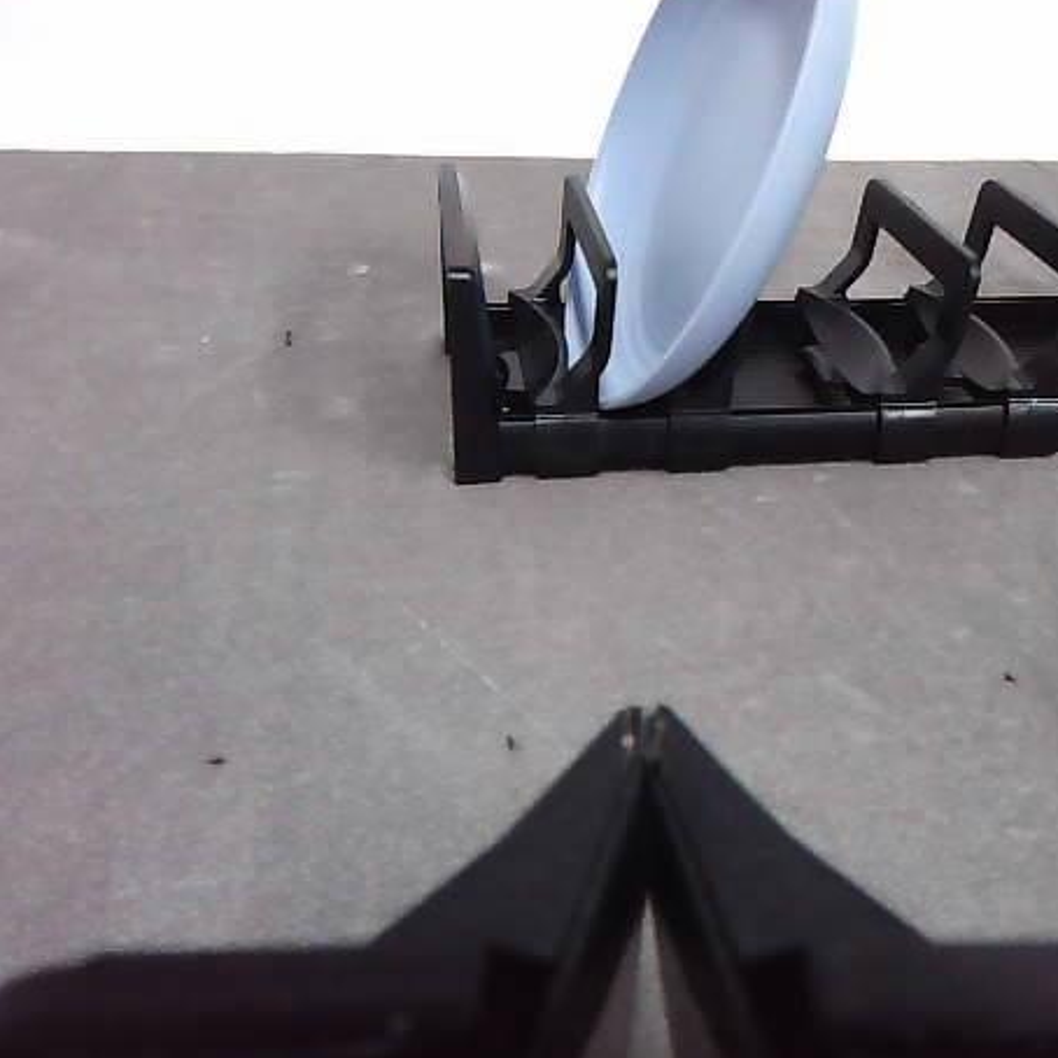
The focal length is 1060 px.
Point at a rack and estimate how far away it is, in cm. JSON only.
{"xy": [940, 369], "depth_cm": 40.9}
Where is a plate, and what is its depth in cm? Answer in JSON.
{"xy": [707, 171], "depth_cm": 41.6}
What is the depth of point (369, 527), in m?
0.35
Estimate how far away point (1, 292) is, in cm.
47.9
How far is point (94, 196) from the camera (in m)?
0.58
